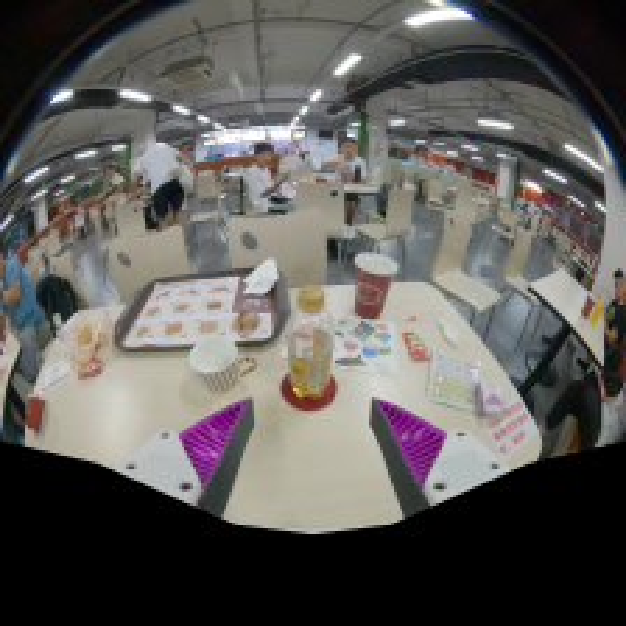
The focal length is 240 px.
Depth reading at pixel (319,412) (inches)? Approximately 14 inches.
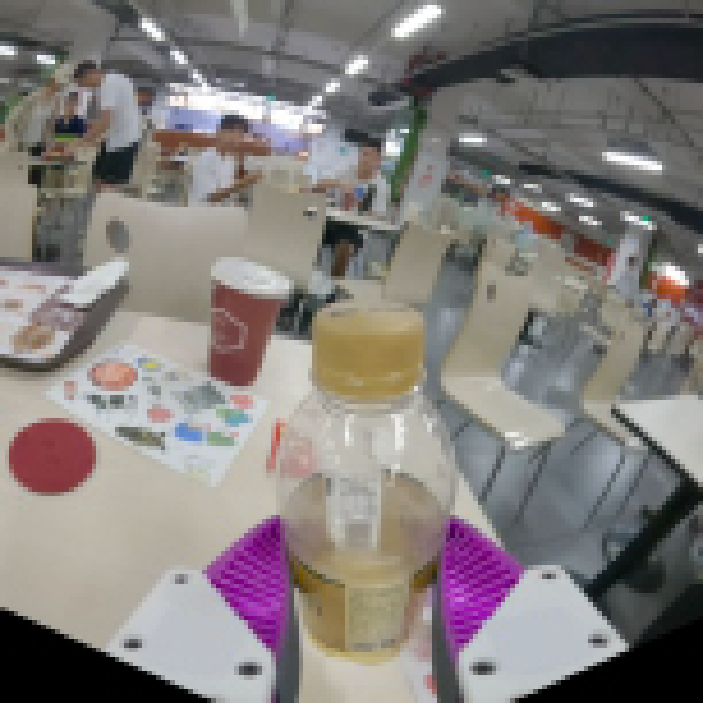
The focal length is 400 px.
Depth reading at the red cup @ (250,319) (inches)? Approximately 16 inches.
